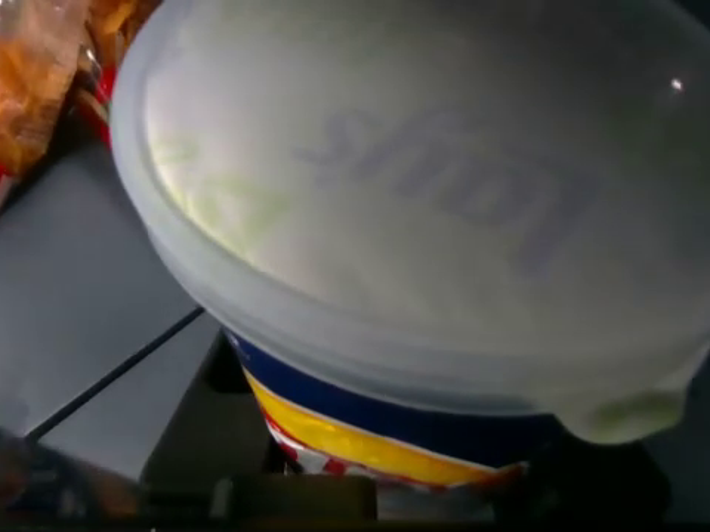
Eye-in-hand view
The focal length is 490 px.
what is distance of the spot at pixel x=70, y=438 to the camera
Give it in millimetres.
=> Looks like 255 mm.
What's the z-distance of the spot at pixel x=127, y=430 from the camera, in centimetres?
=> Roughly 25.7 cm.
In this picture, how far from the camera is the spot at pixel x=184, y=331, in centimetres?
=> Its depth is about 29.0 cm.
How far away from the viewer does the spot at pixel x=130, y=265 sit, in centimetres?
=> 31.9 cm.
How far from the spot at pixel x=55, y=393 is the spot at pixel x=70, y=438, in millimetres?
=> Looks like 30 mm.
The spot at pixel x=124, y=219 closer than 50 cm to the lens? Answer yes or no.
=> yes
